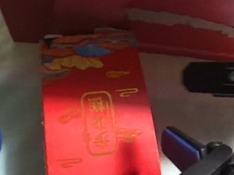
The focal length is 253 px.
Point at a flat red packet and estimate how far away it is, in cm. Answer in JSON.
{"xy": [97, 112], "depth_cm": 18.1}
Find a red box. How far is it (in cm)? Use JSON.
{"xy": [143, 5], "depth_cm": 18.7}
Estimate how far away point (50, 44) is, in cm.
20.7
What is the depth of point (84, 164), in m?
0.17
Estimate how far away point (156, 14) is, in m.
0.19
